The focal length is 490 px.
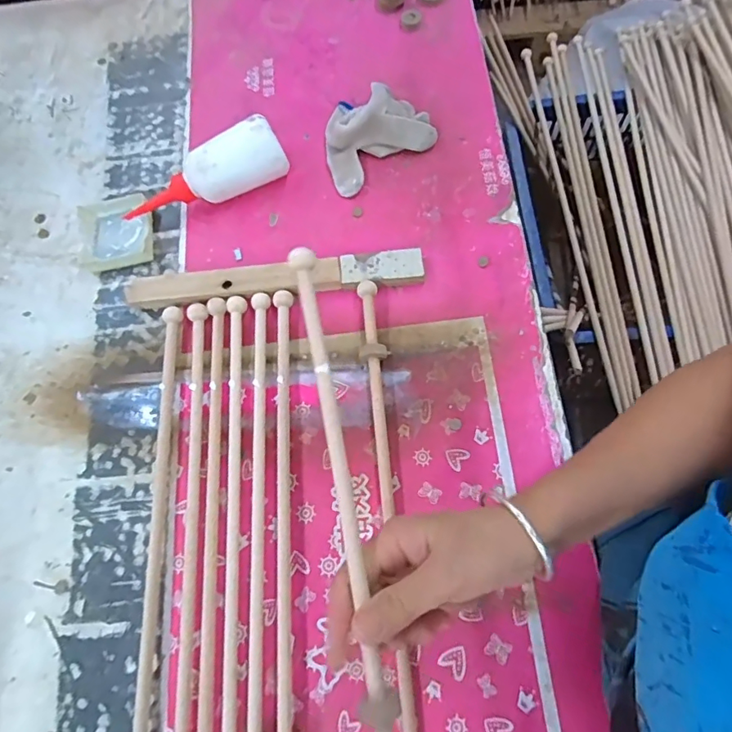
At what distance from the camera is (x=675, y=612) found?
0.820 feet

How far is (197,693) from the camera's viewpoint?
39.6 cm

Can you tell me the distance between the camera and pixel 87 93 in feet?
1.975

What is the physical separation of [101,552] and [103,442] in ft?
0.315

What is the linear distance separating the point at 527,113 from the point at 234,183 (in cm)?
57.9

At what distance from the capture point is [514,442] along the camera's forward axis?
425mm

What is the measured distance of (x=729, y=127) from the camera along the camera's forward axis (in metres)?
0.736

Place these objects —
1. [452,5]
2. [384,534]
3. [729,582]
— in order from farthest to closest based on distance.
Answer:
[452,5], [384,534], [729,582]

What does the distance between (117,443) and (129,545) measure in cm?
9.2

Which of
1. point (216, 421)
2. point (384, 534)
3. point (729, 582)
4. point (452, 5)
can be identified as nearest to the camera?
point (729, 582)

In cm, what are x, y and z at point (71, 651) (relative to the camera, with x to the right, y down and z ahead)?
(-23.8, 23.1, 41.7)

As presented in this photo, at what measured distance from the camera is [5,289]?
1.730 ft

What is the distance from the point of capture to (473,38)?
56.9 centimetres

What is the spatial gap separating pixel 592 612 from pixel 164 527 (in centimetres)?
36.0

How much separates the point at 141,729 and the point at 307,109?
610 millimetres

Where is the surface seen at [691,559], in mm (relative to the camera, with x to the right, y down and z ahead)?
(172, 102, 250)

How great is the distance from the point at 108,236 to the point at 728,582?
0.595 m

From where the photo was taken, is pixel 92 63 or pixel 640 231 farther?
pixel 640 231

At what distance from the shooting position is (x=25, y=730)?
0.402 m

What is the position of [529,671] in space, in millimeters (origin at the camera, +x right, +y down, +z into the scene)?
(126, 233, 374)

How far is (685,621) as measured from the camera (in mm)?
241

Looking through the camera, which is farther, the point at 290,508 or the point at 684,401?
the point at 290,508

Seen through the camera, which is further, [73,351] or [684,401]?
[73,351]
